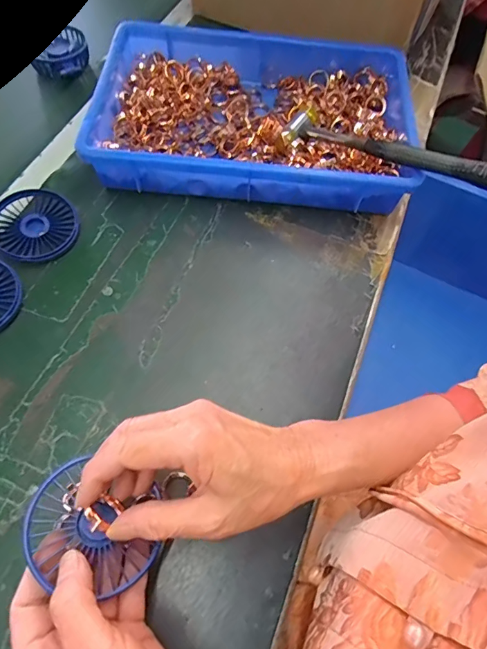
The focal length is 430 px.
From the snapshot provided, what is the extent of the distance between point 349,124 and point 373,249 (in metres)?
0.18

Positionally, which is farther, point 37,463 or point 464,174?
point 464,174

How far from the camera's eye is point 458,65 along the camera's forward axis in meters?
1.01

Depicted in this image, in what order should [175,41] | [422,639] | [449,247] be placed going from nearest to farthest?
[422,639]
[175,41]
[449,247]

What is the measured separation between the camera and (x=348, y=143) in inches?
19.00

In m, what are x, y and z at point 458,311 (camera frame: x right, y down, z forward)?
(0.464, -0.029, 0.920)

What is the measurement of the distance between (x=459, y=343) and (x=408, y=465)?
751 mm

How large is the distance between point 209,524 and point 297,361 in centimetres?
19.8

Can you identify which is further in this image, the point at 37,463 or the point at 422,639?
the point at 37,463

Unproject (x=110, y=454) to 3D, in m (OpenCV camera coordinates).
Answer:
(-0.076, 0.075, 0.244)

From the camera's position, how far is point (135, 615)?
0.28 m

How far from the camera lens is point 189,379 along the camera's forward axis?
400 millimetres

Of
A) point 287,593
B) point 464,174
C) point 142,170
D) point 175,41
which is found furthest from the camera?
point 175,41

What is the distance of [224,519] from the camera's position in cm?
24.8

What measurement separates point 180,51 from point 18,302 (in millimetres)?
398

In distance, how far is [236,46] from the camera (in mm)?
557

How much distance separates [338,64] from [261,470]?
0.53 m

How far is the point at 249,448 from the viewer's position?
25.4 centimetres

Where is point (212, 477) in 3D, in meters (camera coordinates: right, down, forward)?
(-0.018, 0.088, 0.245)

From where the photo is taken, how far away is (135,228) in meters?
0.47

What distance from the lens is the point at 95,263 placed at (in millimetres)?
446

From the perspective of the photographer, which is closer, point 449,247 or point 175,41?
point 175,41

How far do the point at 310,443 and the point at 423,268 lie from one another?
0.75m
